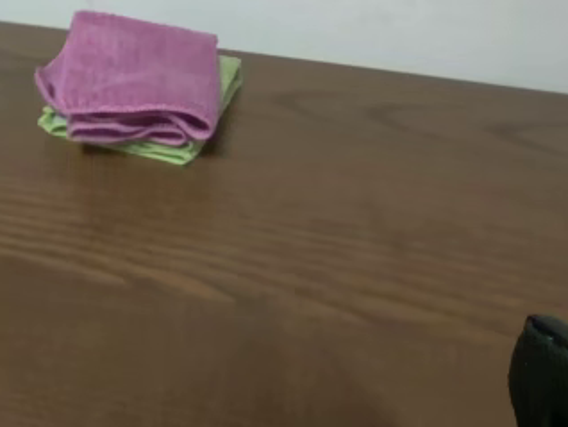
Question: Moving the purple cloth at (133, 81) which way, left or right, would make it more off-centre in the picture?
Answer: Left.

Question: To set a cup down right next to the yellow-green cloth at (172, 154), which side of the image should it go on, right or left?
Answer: Left.

